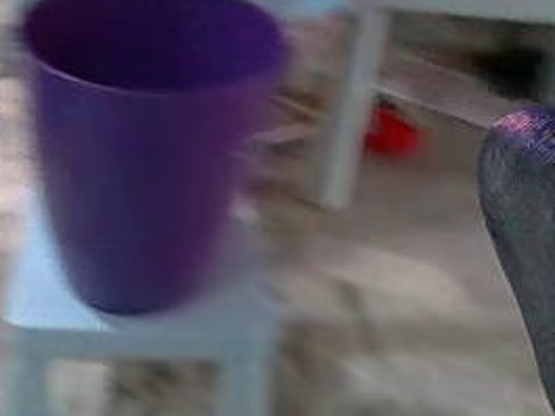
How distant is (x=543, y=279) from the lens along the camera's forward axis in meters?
0.095

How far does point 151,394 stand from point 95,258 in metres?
0.370

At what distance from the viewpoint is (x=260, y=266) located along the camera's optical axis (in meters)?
0.994

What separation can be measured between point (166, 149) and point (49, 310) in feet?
0.735

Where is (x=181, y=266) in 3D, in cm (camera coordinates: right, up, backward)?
(-9.9, -5.7, -87.0)

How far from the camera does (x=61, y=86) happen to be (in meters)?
0.788

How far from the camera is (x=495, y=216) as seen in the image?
0.109 m

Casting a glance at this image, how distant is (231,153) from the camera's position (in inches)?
32.71

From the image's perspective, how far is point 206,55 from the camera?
920 millimetres

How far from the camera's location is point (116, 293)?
879mm

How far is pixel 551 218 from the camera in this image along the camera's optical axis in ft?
0.297

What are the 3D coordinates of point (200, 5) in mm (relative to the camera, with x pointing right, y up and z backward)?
(-84, 219, -896)

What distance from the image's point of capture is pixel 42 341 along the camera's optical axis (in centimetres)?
88.1

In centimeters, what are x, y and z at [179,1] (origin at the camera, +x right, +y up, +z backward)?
(-10.7, 22.5, -89.6)
